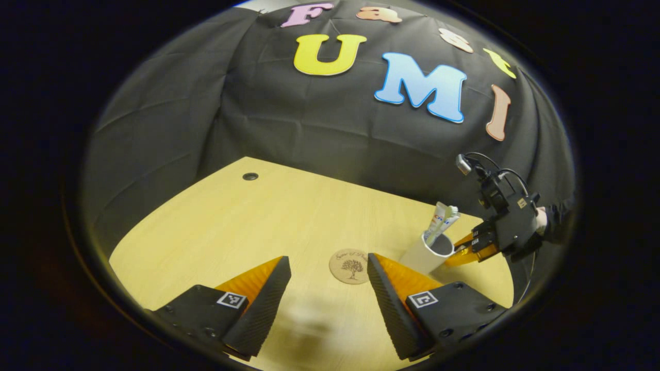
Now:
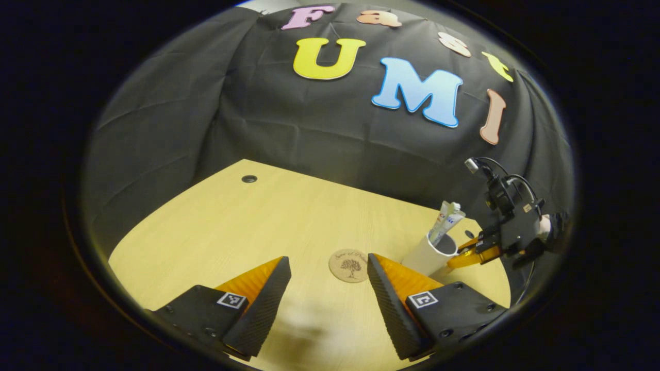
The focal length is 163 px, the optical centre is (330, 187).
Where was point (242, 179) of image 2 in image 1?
[243, 177]
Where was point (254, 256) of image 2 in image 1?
[254, 256]
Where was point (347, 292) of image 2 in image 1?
[348, 293]
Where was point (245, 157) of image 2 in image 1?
[247, 154]
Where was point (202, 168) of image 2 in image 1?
[204, 166]
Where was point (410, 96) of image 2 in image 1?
[414, 91]
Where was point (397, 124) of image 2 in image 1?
[401, 120]
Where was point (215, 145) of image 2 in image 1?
[218, 143]
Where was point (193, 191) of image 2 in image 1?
[194, 190]
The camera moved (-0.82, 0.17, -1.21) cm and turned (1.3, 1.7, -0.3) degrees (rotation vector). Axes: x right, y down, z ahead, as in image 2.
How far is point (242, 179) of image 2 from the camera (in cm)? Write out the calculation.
Match in image 1: (243, 177)
Lens distortion: too large to triangulate
Estimated depth ≈ 53.1 cm
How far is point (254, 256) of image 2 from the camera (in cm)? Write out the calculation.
Match in image 1: (254, 256)
Lens distortion: too large to triangulate
Estimated depth ≈ 27.8 cm
